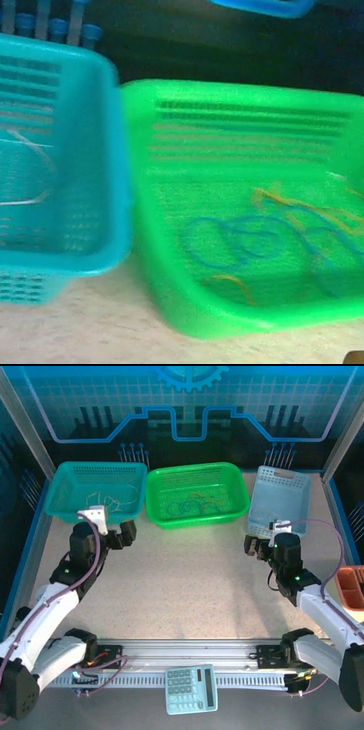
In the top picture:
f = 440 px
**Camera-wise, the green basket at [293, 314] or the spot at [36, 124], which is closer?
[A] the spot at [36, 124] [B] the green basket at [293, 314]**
[B] the green basket at [293, 314]

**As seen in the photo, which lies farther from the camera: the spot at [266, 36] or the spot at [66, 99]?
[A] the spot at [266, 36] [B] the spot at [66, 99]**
[A] the spot at [266, 36]

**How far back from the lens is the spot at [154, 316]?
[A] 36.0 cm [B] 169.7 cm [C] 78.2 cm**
[A] 36.0 cm

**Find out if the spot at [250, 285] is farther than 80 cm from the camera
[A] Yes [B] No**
[B] No

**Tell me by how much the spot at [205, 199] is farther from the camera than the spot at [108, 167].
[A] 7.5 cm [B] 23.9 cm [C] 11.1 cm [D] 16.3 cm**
[D] 16.3 cm

